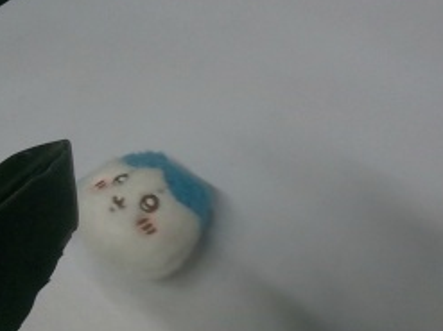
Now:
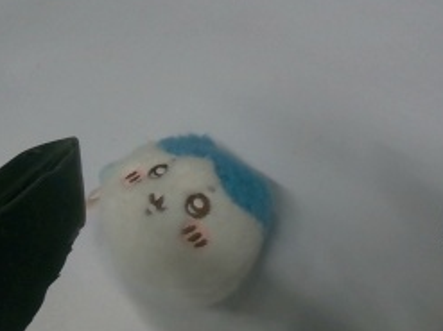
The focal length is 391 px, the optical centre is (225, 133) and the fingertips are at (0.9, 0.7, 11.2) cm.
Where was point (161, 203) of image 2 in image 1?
[122, 203]
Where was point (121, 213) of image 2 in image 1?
[91, 211]
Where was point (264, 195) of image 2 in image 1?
[202, 196]
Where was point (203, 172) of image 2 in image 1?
[155, 179]
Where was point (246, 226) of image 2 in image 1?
[186, 218]
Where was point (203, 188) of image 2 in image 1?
[154, 191]
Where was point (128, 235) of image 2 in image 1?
[96, 226]
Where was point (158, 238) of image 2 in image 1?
[119, 228]
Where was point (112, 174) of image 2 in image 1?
[84, 183]
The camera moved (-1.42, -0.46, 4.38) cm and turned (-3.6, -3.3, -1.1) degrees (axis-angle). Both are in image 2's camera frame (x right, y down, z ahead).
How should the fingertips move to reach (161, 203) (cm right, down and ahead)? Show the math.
Match in image 1: (122, 203)
Lens distortion: small
Corrected for the turn = (122, 203) rotated by (3.6, 3.3, 1.1) degrees = (146, 175)
Parallax in y = 175 - 203 = -28 px
Pixels from centre = 175 - 133 = 42 px
Depth = (focal length * move down - pixels from centre * move ahead) / parallax = (391 * (-0.46) - 42 * 4.38) / (-28) = (-179.86 - 183.96) / (-28) = -363.82 / (-28) = 13.0 cm
Right of the camera = (x - centre x) * depth / focal length = (161 - 225) * 13.0 / 391 = -2.1 cm
Down from the camera = (y - centre y) * depth / focal length = (203 - 133) * 13.0 / 391 = 2.3 cm
From the fingertips = (right, down, depth) - fingertips = (-2.1, 2.3, 13.0) - (0.9, 0.7, 11.2) = (-3.0, 1.6, 1.8) cm
Between the fingers? no
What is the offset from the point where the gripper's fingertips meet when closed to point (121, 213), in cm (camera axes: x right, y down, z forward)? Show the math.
Match in image 1: (91, 211)
Lens distortion: small
Corrected for the turn = (91, 211) rotated by (3.6, 3.3, 1.1) degrees = (116, 182)
Parallax in y = 182 - 213 = -31 px
Pixels from centre = 182 - 133 = 49 px
Depth = (focal length * move down - pixels from centre * move ahead) / parallax = (391 * (-0.46) - 49 * 4.38) / (-31) = (-179.86 - 214.62) / (-31) = -394.48 / (-31) = 12.7 cm
Right of the camera = (x - centre x) * depth / focal length = (121 - 225) * 12.7 / 391 = -3.4 cm
Down from the camera = (y - centre y) * depth / focal length = (213 - 133) * 12.7 / 391 = 2.6 cm
From the fingertips = (right, down, depth) - fingertips = (-3.4, 2.6, 12.7) - (0.9, 0.7, 11.2) = (-4.3, 1.9, 1.5) cm
Between the fingers? no
